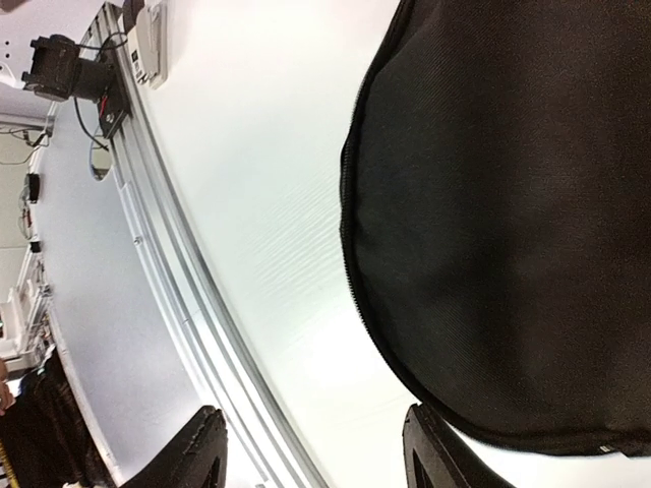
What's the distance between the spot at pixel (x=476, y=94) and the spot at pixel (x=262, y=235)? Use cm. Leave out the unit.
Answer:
23.0
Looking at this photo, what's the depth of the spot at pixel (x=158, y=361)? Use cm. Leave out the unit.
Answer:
40.5
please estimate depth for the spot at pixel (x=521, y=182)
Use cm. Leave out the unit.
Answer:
13.4
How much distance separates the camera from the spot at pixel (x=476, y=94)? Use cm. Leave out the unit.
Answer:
13.9
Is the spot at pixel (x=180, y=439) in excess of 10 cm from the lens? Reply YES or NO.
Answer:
NO
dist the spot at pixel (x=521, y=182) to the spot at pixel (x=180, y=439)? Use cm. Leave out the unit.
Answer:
15.6
